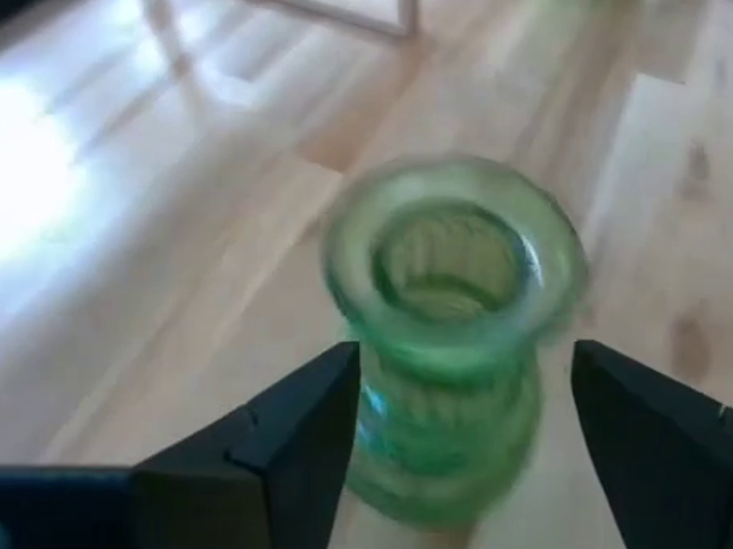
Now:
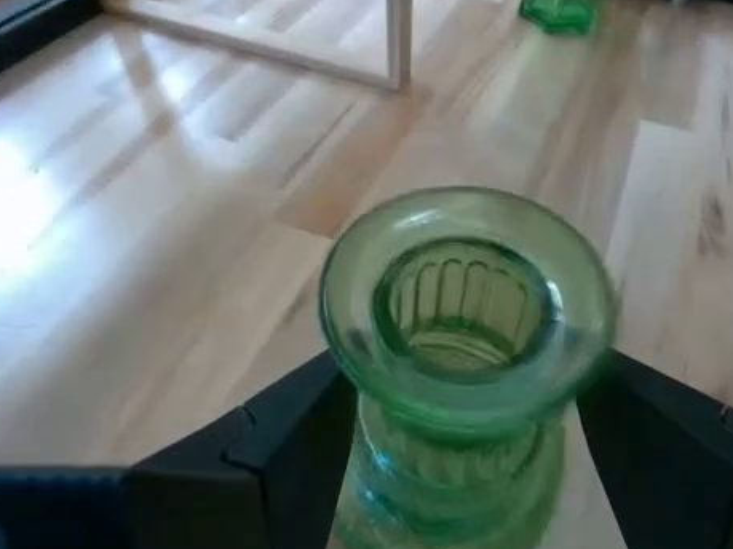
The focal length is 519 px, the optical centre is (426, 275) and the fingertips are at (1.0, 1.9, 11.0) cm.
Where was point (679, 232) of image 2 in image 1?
[665, 178]
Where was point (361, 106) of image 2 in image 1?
[372, 51]
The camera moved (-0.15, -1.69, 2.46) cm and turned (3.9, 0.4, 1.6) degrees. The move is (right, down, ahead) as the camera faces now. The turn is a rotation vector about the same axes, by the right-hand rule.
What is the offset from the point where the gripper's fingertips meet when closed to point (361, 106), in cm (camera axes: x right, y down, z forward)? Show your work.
In image 1: (372, 51)
Lens distortion: small
Corrected for the turn = (372, 51) rotated by (-3.9, -0.4, -1.6) degrees = (364, 93)
Shift in y = 93 − 106 = -13 px
Pixels from centre = 93 − 275 = -182 px
Depth = (focal length × move down − pixels from centre × move ahead) / shift = (519 × (-1.69) − (-182) × 2.46) / (-13) = (-877.11 − (-447.72)) / (-13) = -429.39 / (-13) = 33.0 cm
Right of the camera = (x − centre x) × depth / focal length = (361 − 426) × 33.0 / 519 = -4.1 cm
Down from the camera = (y − centre y) × depth / focal length = (106 − 275) × 33.0 / 519 = -10.7 cm
From the fingertips = (right, down, depth) − fingertips = (-4.1, -10.7, 33.0) − (1.0, 1.9, 11.0) = (-5.1, -12.6, 22.0) cm
Would closing now pinch that exact spot? no
